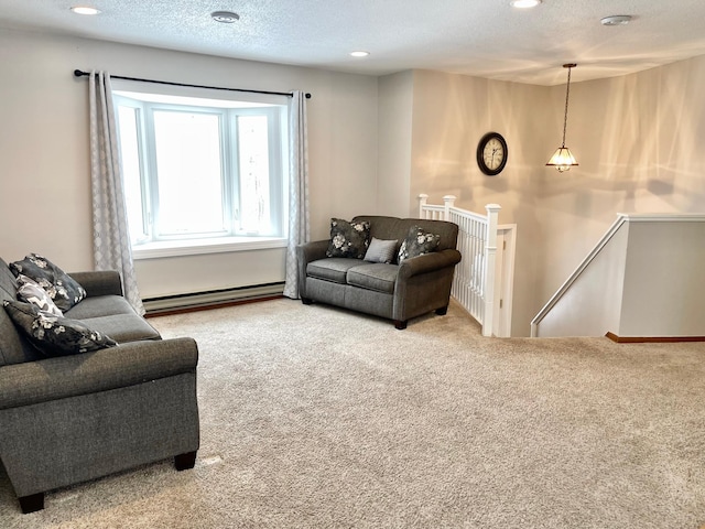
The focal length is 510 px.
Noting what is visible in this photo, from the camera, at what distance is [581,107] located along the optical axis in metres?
6.11

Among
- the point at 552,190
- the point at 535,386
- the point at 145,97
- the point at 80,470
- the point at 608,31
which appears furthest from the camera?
the point at 552,190

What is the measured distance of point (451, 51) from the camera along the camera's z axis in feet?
14.9

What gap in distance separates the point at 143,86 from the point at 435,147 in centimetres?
301

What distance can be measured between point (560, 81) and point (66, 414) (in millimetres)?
6016

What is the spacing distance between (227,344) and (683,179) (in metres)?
4.60

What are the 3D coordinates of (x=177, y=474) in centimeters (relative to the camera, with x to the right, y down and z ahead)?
(-80, 96, 233)

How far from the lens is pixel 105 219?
4430 mm

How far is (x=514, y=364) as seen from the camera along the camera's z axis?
143 inches

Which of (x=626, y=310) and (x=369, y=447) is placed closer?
(x=369, y=447)

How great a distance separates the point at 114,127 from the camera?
4352mm

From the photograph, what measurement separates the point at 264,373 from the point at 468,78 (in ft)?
13.4

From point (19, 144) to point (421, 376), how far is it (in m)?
3.63

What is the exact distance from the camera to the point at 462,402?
305 centimetres

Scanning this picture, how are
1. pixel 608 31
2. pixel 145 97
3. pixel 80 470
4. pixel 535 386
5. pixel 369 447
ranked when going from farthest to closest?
1. pixel 145 97
2. pixel 608 31
3. pixel 535 386
4. pixel 369 447
5. pixel 80 470

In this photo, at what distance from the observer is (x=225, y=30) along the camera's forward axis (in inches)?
154

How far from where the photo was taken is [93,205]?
14.4ft

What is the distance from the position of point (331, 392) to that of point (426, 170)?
322 cm

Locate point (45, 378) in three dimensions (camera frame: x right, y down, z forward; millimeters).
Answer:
(-1175, 437, 1943)

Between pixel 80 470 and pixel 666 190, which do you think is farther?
pixel 666 190

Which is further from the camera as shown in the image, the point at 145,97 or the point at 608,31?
the point at 145,97

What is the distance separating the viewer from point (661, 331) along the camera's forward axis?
4125 mm

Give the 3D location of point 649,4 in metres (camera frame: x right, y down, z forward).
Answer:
(1.90, -1.66, 3.25)
